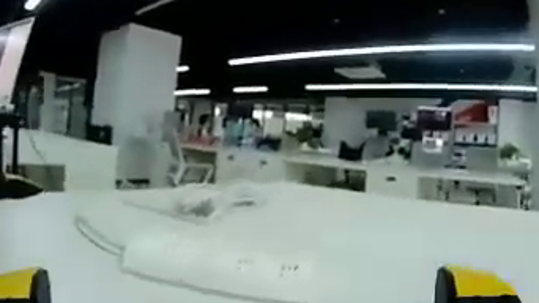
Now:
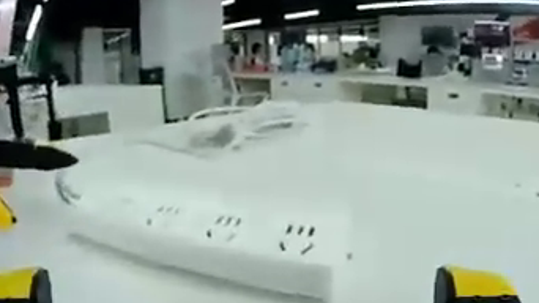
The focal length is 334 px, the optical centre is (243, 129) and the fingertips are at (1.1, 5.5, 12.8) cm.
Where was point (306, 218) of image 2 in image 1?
[289, 260]
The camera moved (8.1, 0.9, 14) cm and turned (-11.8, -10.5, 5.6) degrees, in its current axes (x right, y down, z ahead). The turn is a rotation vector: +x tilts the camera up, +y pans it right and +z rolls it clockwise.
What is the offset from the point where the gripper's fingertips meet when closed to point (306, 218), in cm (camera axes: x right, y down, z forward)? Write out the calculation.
Same point in image 1: (289, 260)
Lens distortion: too large to triangulate
Estimated depth ≈ 19.1 cm
Right of the camera ≈ 3.7 cm
Down from the camera ≈ 5.3 cm
From the fingertips = (right, down, depth) - fingertips = (3.7, 5.3, 19.1) - (1.1, 5.5, 12.8) = (2.6, -0.2, 6.3) cm
Would closing now pinch that exact spot? no
